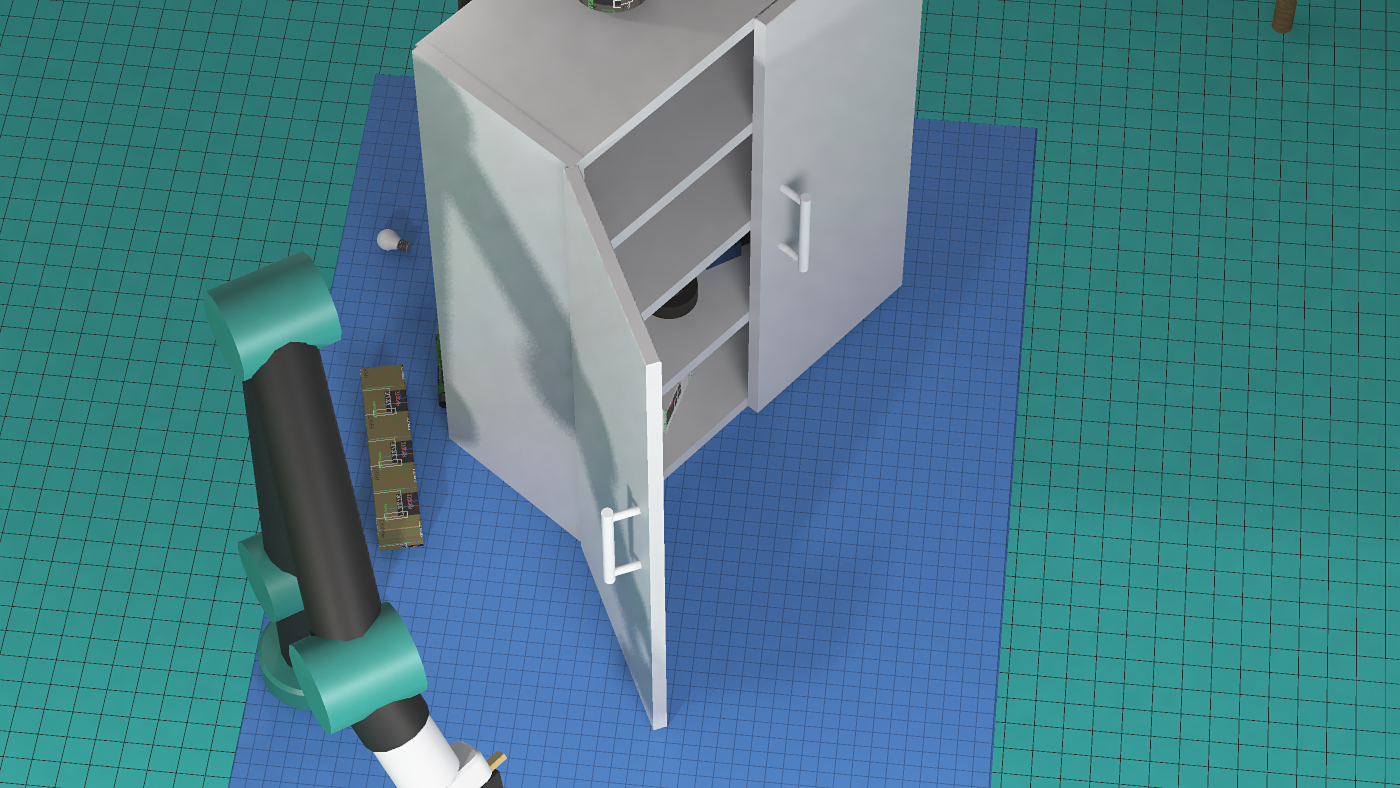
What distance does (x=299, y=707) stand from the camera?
11.953 feet

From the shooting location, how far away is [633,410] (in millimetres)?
3256

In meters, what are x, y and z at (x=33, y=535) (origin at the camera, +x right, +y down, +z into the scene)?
(-0.818, 0.174, 4.581)

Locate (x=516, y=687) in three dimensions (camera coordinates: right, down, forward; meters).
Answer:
(-0.180, 0.288, 3.665)

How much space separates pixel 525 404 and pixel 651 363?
524 millimetres

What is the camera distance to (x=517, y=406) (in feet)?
12.029

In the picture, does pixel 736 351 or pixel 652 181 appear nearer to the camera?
pixel 652 181

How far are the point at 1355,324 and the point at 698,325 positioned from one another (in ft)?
4.408

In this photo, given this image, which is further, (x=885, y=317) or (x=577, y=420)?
(x=885, y=317)

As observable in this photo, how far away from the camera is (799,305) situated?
3776 mm

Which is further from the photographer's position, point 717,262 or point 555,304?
point 717,262

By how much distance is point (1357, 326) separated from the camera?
4766 mm

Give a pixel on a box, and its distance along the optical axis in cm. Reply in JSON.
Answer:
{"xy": [391, 457], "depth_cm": 378.0}

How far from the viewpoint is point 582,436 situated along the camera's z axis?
3561mm

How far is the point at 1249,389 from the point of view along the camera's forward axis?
15.447ft

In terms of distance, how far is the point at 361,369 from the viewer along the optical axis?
3844mm

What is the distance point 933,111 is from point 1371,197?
0.587 m

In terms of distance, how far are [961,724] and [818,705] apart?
0.462ft
